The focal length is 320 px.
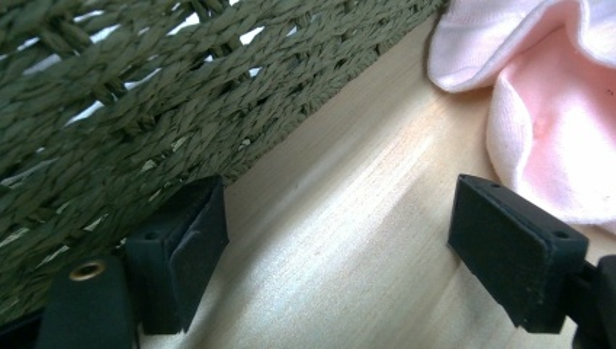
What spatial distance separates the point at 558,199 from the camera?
9.5 cm

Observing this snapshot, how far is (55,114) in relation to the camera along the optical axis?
0.06 meters

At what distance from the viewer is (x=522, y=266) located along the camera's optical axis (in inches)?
2.58

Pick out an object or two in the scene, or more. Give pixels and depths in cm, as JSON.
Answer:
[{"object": "pink sock", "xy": [542, 109], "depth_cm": 10.5}, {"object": "basket wall", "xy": [146, 109], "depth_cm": 6.8}]

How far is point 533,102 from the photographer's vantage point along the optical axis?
4.20 inches

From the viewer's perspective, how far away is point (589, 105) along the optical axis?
9.7cm

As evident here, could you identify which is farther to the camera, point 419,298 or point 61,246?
point 419,298

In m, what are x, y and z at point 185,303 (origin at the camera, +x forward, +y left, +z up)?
(0.066, 0.026, -0.027)

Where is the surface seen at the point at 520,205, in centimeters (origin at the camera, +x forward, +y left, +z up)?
(7.2, -4.9, -0.7)

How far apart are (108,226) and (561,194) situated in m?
0.13

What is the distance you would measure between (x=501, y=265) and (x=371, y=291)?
39 millimetres

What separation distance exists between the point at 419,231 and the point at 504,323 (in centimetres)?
3.5

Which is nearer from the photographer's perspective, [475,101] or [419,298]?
[419,298]

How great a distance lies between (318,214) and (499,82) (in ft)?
0.27

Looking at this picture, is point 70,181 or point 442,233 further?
point 442,233

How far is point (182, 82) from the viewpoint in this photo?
0.232 feet

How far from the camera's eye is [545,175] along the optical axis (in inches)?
3.86

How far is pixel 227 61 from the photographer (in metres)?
0.08
